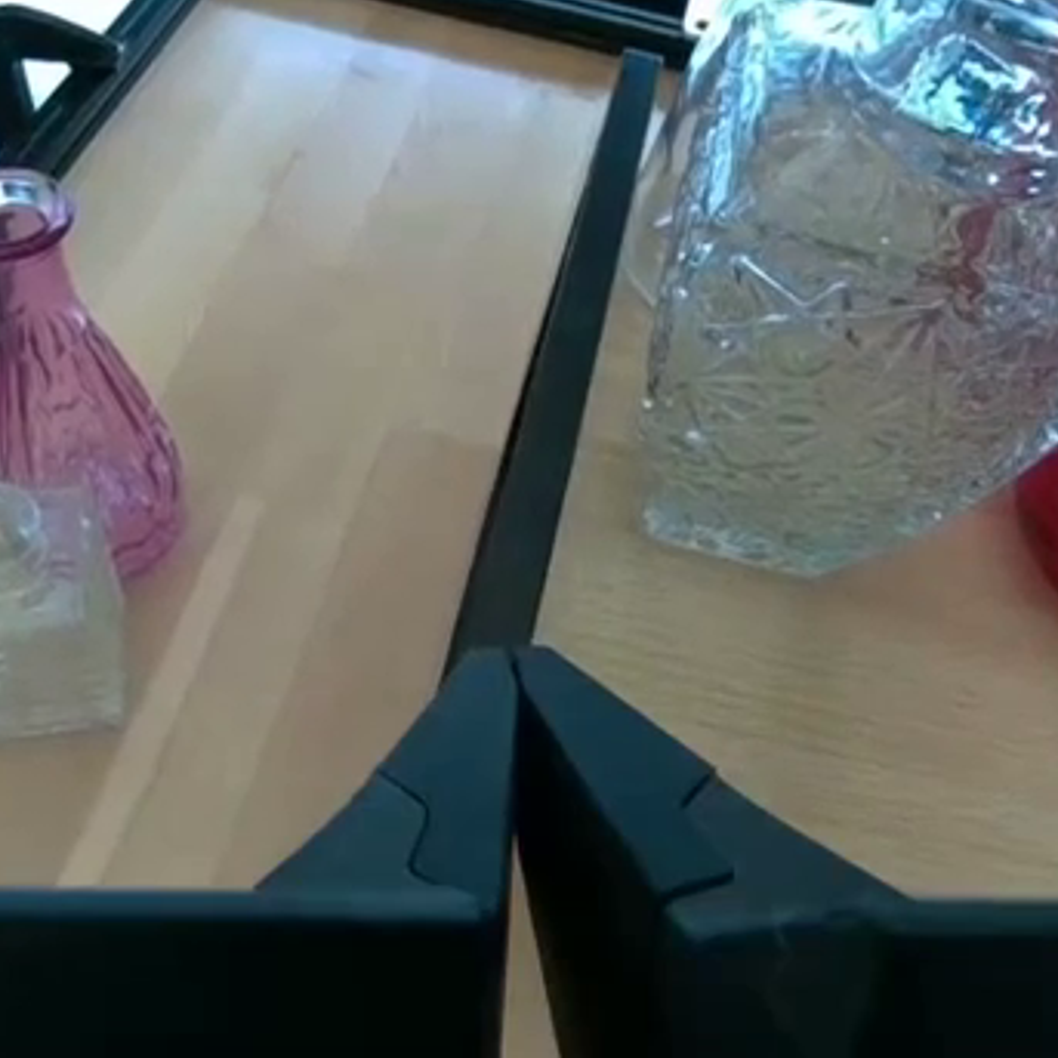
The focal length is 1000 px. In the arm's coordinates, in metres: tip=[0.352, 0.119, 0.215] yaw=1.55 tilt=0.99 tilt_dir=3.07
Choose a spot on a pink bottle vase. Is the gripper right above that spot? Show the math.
Pink bottle vase: at (57, 380)
Where the gripper would land: (380, 1039)
Gap right in the image ≈ -0.106 m
Gap up in the image ≈ 0.162 m
Image right, in the arm's axes = (cos(yaw), sin(yaw)) = (cos(1.55), sin(1.55)) = (0.021, 1.000)
Image up, in the arm's axes = (-sin(yaw), cos(yaw)) = (-1.000, 0.021)
Move = gap right × image right + gap up × image up = -0.106 × (0.021, 1.000) + 0.162 × (-1.000, 0.021) = (-0.164, -0.103) m
New position = tip + move = (0.352, 0.119) + (-0.164, -0.103) = (0.188, 0.016) m
Distance to move = √((-0.164)² + (-0.103)²) = 0.194 m
Lined up (within 0.02 m)? 0.194 ≥ 0.02, so no
